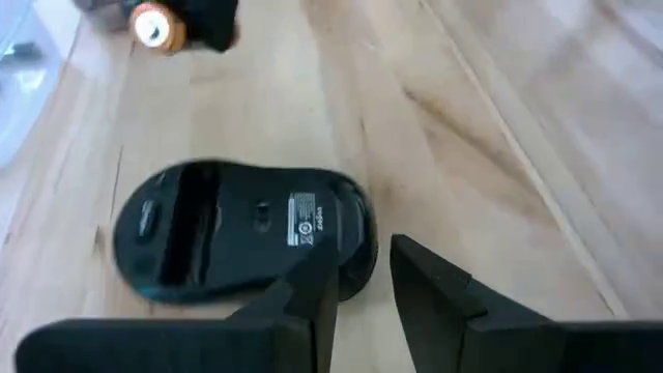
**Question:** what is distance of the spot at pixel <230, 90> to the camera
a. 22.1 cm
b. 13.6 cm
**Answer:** a.

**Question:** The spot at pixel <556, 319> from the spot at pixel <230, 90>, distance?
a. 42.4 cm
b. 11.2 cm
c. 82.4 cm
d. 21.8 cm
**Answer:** d.

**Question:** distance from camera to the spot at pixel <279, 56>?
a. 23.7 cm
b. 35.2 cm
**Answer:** a.

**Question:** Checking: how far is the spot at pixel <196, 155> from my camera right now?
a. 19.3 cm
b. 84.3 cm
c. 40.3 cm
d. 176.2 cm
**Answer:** a.

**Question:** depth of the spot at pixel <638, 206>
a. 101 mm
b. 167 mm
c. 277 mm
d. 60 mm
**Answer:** b.

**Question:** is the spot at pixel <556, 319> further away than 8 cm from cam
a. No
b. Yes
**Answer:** b.

